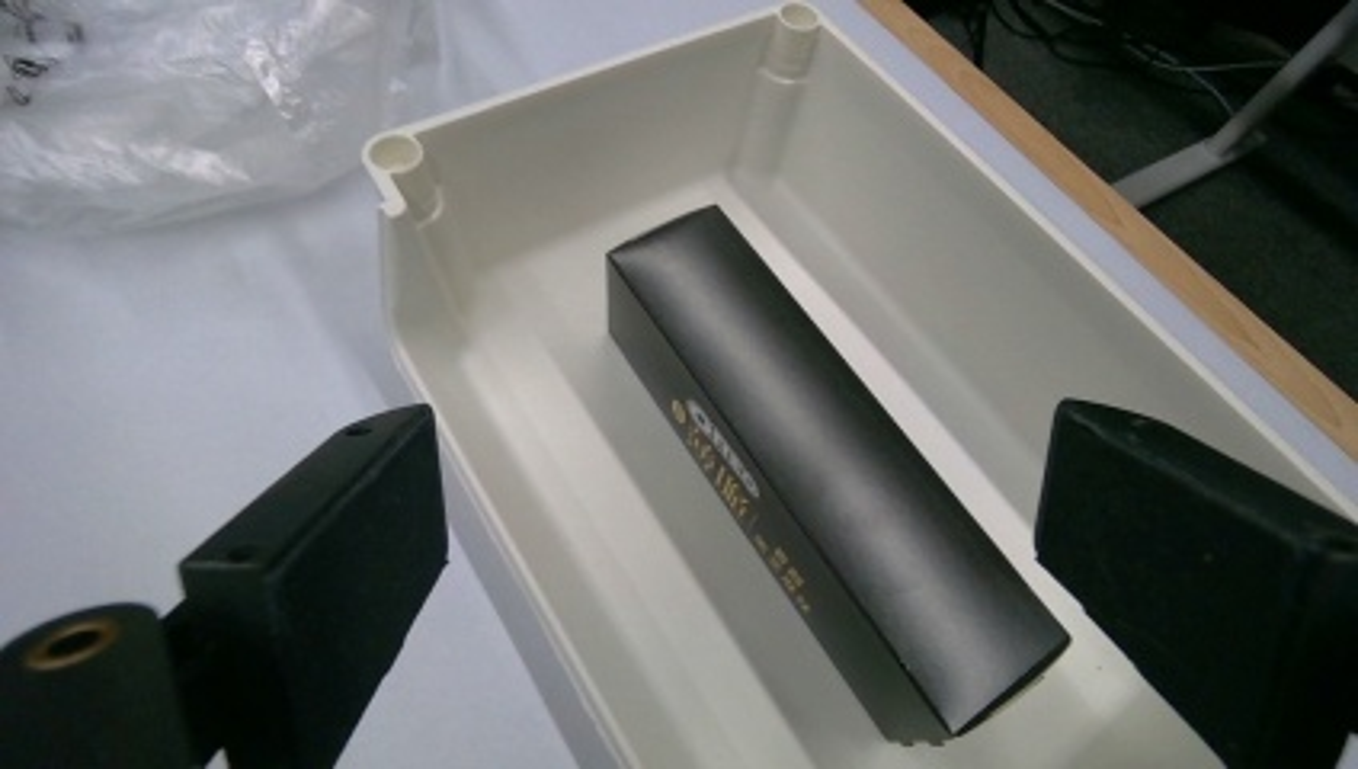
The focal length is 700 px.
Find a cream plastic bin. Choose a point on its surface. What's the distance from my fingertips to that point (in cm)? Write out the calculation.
Where the fingertips would meet: pixel (732, 424), depth ≈ 11.2 cm
Cream plastic bin: pixel (747, 120), depth ≈ 32.3 cm
Forward = object depth - fingertip depth = 32.3 - 11.2 = 21.1 cm
Right of the fingertips ≈ 2.4 cm
Down from the fingertips ≈ -12.9 cm
Total distance = √(forward² + right² + down²) = √(21.1² + 2.4² + (-12.9)²) = 24.8 cm
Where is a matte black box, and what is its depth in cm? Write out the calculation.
Pixel: (930, 623)
Edge pixels: (623, 247), (995, 708)
Size in the image = √((995 - 623)² + (708 - 247)²) = 592 px
Physical size ≈ 18.1 cm
Distance = focal length · physical size / size in the image = 700 · 18.1 / 592 = 21.4 cm
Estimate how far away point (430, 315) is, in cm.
25.9
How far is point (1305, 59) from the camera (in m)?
1.261
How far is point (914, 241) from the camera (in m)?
0.292
